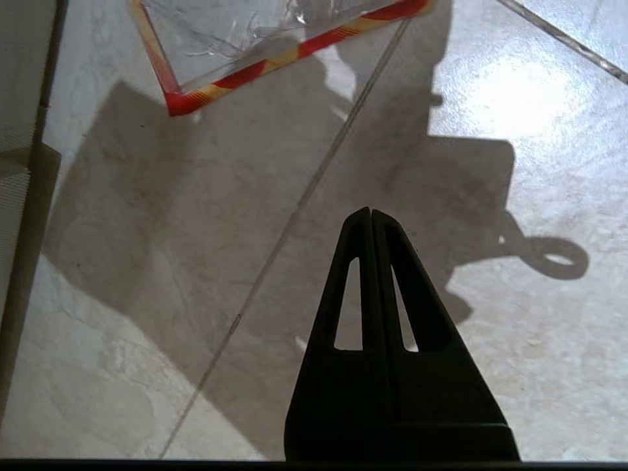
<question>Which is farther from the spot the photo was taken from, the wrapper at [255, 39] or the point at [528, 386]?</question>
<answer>point at [528, 386]</answer>
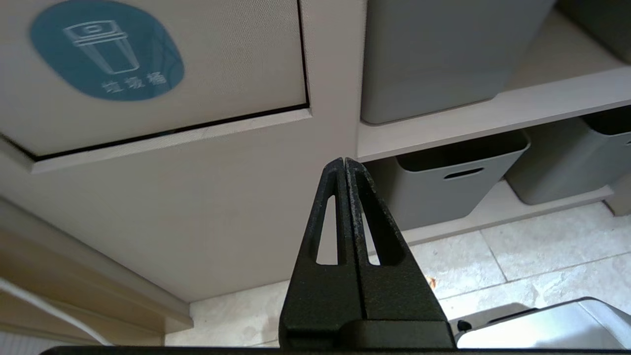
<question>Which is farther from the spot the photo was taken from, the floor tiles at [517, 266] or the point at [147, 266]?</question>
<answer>floor tiles at [517, 266]</answer>
